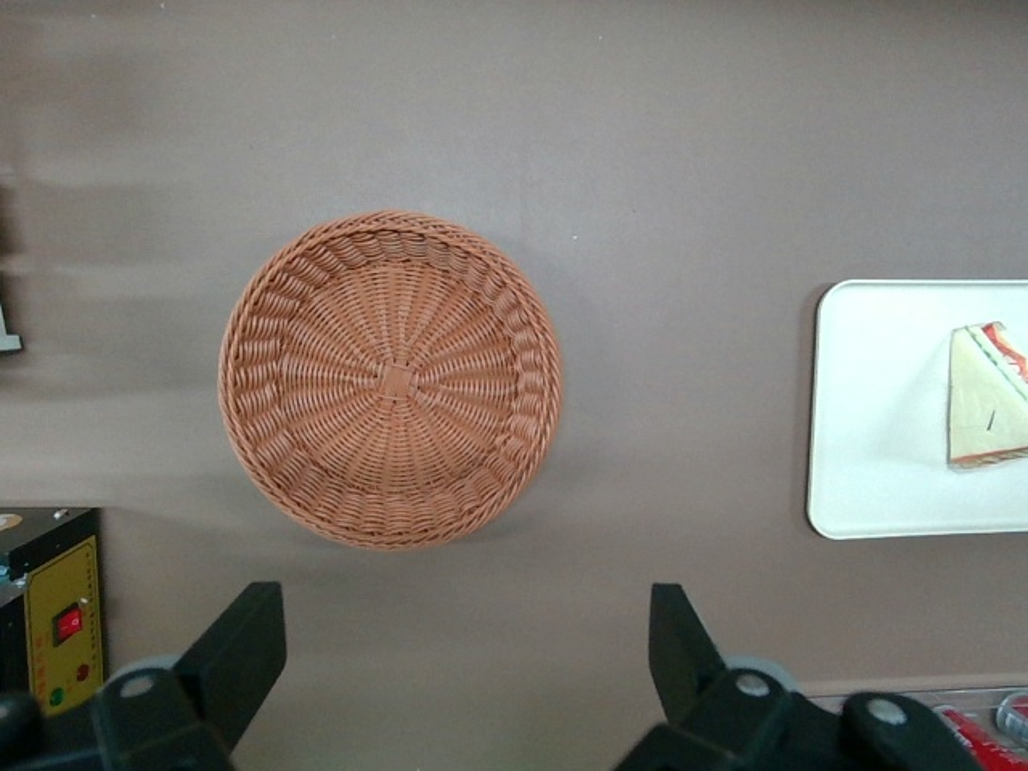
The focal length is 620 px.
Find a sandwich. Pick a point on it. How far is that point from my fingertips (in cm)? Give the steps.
Where the fingertips would meet: pixel (472, 593), depth ≈ 16.3 cm
Sandwich: pixel (983, 394), depth ≈ 63.9 cm
Forward = object depth − fingertip depth = 63.9 − 16.3 = 47.6 cm
Right of the fingertips ≈ 49.3 cm
Down from the fingertips ≈ -5.2 cm
Total distance = √(forward² + right² + down²) = √(47.6² + 49.3² + (-5.2)²) = 68.7 cm
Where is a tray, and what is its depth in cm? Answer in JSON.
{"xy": [884, 418], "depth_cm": 63.9}
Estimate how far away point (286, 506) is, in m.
0.542
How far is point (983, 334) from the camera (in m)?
0.636
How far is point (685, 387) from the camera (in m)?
0.619
